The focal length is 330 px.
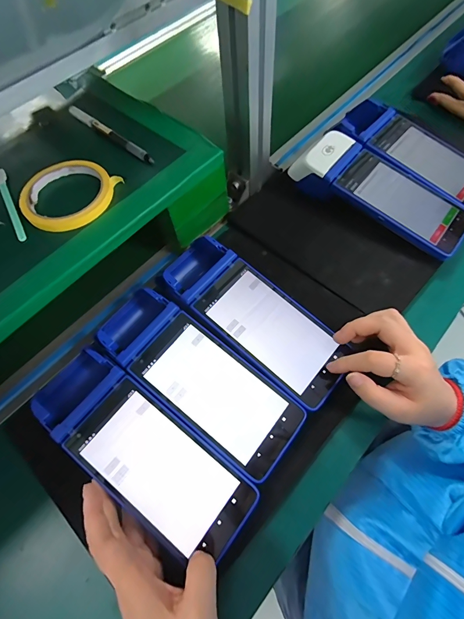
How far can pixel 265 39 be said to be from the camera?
12.10 inches

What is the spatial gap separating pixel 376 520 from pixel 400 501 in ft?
0.14

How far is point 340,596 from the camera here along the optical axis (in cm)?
30.0

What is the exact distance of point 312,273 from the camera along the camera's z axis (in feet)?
1.30

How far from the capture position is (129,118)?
39.7cm

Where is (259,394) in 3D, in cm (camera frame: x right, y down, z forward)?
(2.7, 8.4, 32.2)

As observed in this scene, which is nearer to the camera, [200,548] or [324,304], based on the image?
[200,548]

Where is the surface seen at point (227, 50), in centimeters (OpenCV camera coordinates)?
(-0.5, -25.1, 31.6)

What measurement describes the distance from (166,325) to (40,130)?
0.30m

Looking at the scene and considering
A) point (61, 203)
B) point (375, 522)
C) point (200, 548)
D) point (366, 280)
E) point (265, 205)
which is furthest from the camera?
point (265, 205)

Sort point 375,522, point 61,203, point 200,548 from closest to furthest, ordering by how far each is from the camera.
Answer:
point 200,548 → point 375,522 → point 61,203

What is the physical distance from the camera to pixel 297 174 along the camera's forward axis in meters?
0.42

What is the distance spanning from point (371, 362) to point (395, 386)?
0.112ft

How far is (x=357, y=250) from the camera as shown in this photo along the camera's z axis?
411mm

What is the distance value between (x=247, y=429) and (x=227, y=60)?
36.1cm

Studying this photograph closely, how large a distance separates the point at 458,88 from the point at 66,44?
524mm

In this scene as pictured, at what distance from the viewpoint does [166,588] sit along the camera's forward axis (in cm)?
22.1

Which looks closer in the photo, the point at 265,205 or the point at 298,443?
the point at 298,443

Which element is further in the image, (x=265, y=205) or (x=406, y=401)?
(x=265, y=205)

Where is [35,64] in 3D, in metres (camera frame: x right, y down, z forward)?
(-0.196, -0.244, 0.325)

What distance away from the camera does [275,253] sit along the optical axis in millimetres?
413

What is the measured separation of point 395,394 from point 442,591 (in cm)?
13.0

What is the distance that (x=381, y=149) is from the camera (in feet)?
1.39
